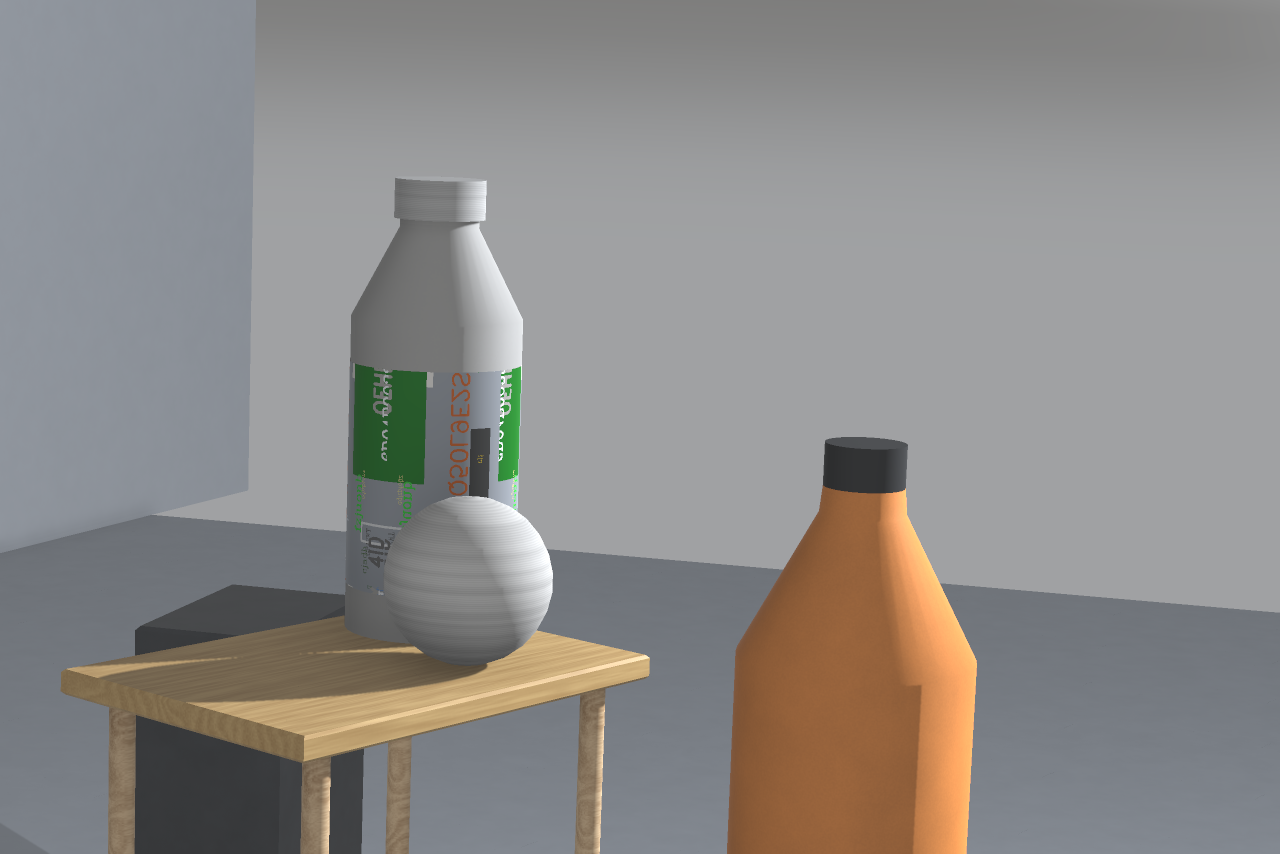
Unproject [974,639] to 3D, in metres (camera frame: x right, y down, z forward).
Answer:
(0.643, 0.409, 5.024)

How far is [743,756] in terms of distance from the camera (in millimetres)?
942

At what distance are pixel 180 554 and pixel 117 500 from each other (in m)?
0.39

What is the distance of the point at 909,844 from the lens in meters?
0.92

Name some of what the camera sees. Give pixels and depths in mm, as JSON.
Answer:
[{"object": "bottle", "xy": [427, 383], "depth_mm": 838}]

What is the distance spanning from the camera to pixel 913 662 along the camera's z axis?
0.92 metres

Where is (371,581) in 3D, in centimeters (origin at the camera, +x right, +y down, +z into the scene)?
(-8.8, 5.0, 85.3)

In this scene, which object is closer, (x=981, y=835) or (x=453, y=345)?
(x=453, y=345)

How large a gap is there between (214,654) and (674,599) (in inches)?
176.37

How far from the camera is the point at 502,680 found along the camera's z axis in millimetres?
805

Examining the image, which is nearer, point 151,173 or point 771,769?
point 771,769

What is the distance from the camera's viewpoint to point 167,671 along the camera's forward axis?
0.80 meters

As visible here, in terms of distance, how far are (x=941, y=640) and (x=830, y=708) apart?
4.8 cm

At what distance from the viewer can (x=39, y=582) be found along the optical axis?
522.8 centimetres

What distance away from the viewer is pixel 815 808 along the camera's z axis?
3.017 ft

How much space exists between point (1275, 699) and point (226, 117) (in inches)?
112.85

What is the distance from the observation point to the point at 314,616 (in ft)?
8.82

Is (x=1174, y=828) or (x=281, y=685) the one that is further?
(x=1174, y=828)
